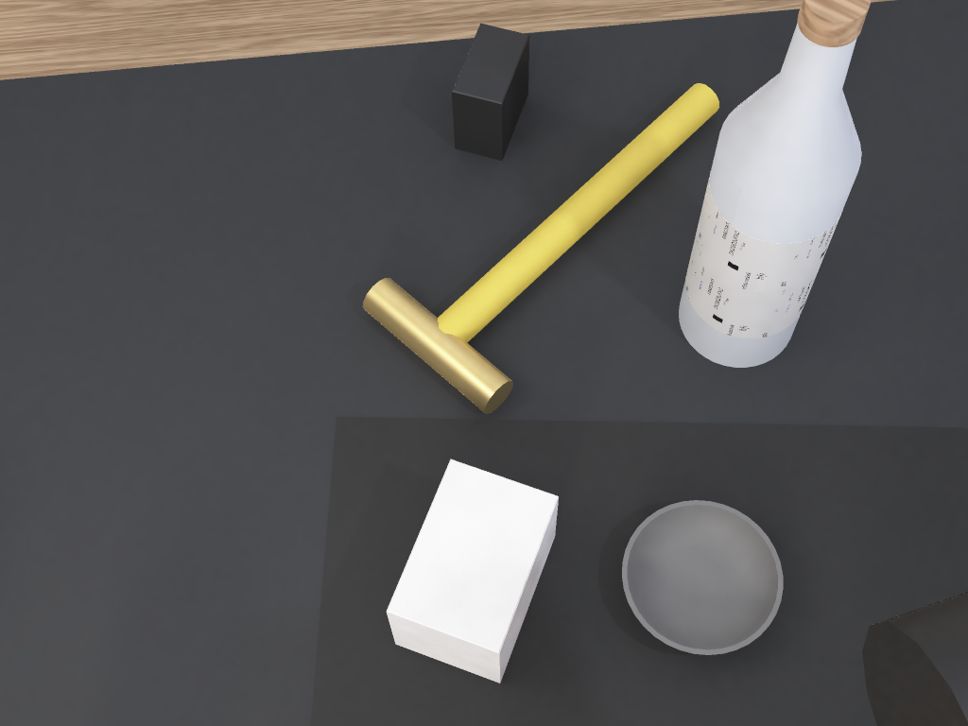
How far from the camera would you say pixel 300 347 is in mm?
868

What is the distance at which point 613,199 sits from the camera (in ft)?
2.934

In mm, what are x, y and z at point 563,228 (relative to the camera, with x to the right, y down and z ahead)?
(53, -89, 877)

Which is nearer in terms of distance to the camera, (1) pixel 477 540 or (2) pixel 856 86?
(1) pixel 477 540

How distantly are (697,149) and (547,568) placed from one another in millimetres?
328

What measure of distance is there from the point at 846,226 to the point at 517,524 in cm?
33.8

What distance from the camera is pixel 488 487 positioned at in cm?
74.7

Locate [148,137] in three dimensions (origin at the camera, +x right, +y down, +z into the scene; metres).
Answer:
(-0.240, -0.162, 0.947)

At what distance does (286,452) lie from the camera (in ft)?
2.735

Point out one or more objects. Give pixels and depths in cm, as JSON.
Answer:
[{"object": "box", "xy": [491, 91], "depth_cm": 88.0}, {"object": "hammer", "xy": [529, 260], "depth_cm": 86.6}]

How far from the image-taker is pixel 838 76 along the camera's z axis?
63.5 cm

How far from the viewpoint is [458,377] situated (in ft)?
2.727

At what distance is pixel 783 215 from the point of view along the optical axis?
0.698 m

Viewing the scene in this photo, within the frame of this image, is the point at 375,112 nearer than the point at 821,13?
No

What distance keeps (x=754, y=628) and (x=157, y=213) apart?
48.7 cm

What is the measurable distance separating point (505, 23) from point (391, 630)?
3.998ft

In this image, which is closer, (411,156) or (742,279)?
(742,279)

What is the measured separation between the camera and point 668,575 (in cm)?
78.8
